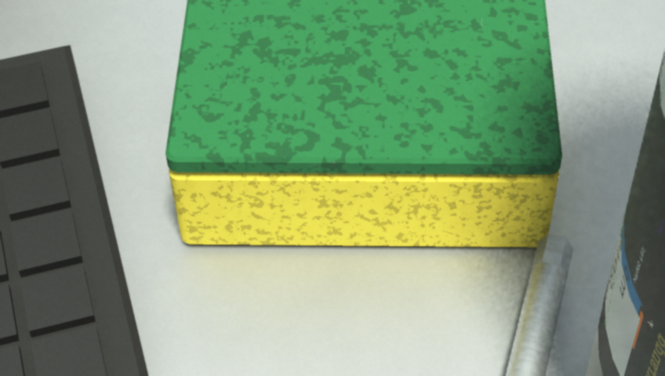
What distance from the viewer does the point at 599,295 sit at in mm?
344

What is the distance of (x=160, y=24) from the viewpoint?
1.353 feet

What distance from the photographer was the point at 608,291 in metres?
0.276

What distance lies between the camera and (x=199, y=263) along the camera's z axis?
353 mm

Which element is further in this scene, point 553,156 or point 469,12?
point 469,12

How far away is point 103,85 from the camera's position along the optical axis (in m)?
0.396

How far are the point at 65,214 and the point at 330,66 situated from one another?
0.261ft

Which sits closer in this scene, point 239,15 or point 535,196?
point 535,196

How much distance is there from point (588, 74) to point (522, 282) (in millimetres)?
81

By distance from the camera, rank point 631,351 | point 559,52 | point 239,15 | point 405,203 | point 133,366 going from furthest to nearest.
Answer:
point 559,52 > point 239,15 > point 405,203 > point 133,366 > point 631,351

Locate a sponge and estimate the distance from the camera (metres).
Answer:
[365,123], 0.334 metres

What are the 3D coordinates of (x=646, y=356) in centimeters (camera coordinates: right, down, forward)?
(6.0, 3.2, 25.3)

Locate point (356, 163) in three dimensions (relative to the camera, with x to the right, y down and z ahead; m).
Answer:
(0.006, -0.006, 0.327)

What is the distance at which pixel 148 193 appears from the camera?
1.210 feet

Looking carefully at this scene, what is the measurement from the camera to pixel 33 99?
1.213ft

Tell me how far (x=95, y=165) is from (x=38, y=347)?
0.202 feet

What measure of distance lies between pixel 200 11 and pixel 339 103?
5.2cm

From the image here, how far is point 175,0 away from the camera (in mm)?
419
